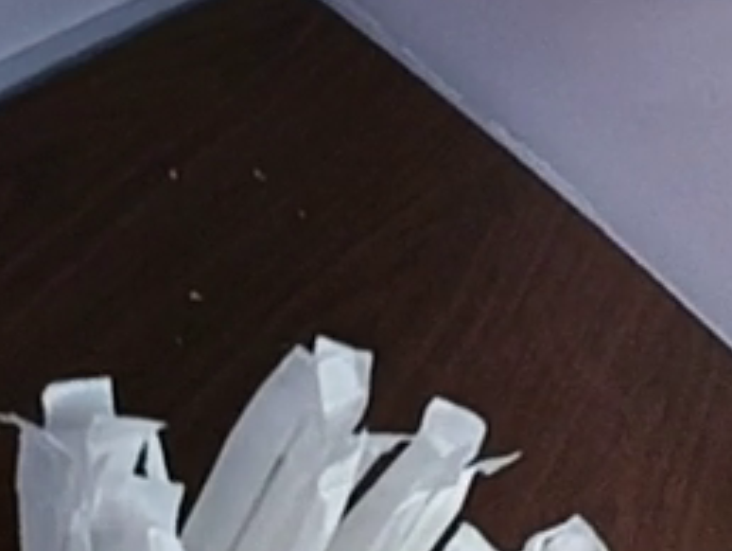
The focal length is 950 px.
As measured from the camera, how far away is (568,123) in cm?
76.8

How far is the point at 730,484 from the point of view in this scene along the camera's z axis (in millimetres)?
627

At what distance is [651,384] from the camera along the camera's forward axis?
648 millimetres

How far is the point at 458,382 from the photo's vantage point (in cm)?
55.7

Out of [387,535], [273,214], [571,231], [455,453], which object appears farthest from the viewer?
[571,231]

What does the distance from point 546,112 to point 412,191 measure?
0.19 metres

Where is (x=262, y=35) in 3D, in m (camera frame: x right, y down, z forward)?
(-0.073, -0.174, 0.676)

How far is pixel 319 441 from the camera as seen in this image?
20.0 centimetres

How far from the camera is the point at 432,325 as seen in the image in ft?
1.89

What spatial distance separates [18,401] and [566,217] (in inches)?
17.88

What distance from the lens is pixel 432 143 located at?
695mm

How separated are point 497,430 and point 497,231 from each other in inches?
6.65

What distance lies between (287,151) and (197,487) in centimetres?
25.5

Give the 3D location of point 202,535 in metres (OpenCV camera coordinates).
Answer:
(-0.038, 0.061, 0.217)

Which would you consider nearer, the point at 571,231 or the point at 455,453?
the point at 455,453

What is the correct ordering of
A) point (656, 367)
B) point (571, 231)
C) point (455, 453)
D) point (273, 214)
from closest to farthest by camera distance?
point (455, 453) < point (273, 214) < point (656, 367) < point (571, 231)

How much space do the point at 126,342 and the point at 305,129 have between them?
23.3cm

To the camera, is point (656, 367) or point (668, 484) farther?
point (656, 367)

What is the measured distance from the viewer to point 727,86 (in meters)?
0.69

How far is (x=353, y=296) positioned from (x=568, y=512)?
7.02 inches

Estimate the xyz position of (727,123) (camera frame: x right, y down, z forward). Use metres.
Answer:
(0.285, -0.116, 0.709)

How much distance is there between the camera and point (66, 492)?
16.1cm

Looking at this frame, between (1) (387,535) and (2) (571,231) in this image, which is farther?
(2) (571,231)
